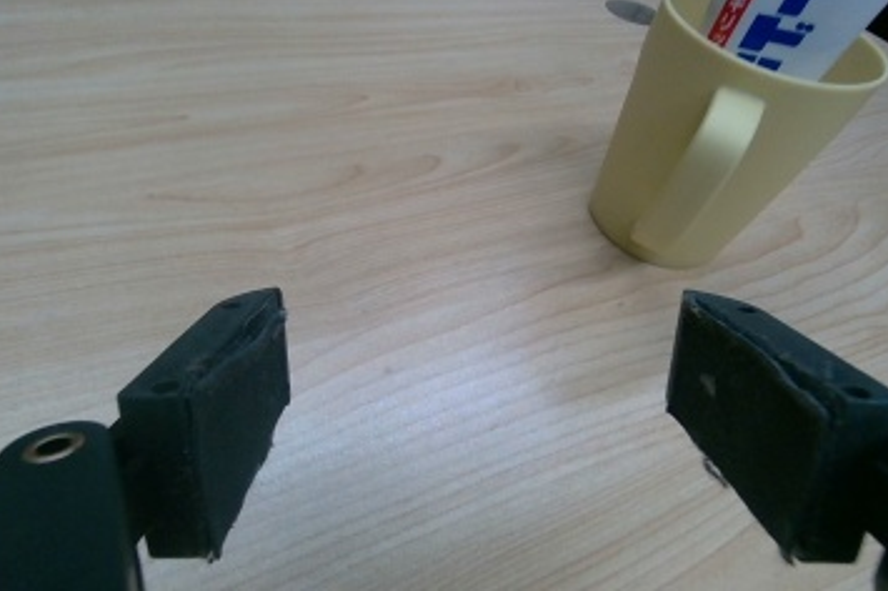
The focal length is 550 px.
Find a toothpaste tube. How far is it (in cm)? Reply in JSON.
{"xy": [791, 31], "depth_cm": 18.6}
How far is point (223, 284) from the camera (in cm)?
21.5
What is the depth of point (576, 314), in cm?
23.4
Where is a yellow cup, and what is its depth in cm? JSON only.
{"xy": [726, 123], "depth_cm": 18.0}
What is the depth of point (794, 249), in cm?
28.7
